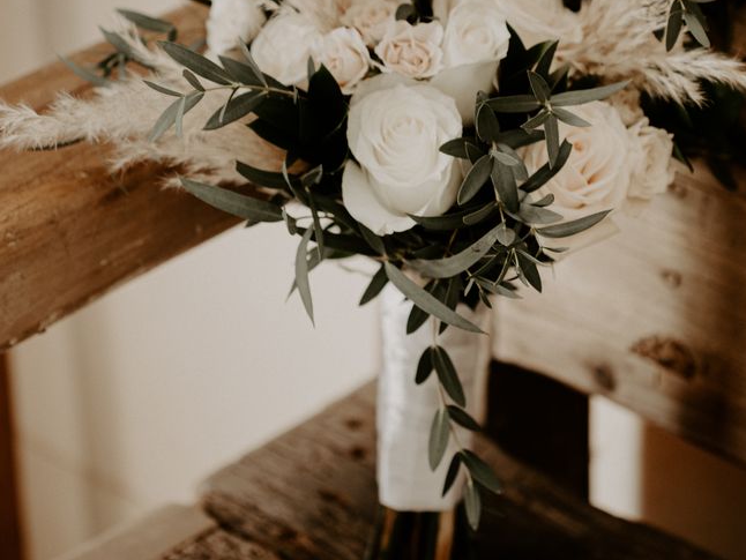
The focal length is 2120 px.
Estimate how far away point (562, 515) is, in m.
1.085
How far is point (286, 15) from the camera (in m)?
0.913
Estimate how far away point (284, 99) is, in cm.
88.4
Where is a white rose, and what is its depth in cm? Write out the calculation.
Pixel: (398, 152)
Edges: (392, 232), (405, 79)
Size in the image = √((405 - 392)² + (232 - 79)²) = 154 px
True size ≈ 6.2 cm
Distance = focal length × true size / size in the image = 2120 × 6.2 / 154 = 85.4 cm
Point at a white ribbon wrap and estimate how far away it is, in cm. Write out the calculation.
Pixel: (420, 408)
Edges: (405, 298), (413, 509)
Size in the image = √((413 - 405)² + (509 - 298)²) = 211 px
True size ≈ 10.0 cm
Distance = focal length × true size / size in the image = 2120 × 10.0 / 211 = 100.5 cm
